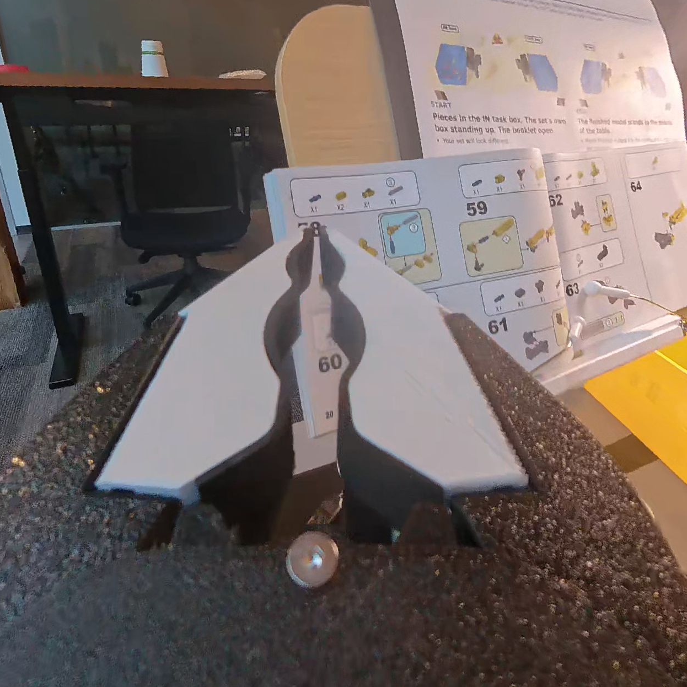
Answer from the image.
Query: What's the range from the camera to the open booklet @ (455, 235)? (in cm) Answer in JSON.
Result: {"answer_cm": 23.2}
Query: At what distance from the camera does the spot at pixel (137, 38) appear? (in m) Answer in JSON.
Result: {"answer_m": 2.704}
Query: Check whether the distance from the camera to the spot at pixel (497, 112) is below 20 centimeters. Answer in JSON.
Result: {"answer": false}
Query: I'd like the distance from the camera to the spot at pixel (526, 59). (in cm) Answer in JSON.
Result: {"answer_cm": 27.0}
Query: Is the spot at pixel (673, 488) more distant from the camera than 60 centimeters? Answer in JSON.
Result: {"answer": false}
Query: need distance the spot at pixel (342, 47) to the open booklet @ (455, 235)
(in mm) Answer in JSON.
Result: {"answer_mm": 115}
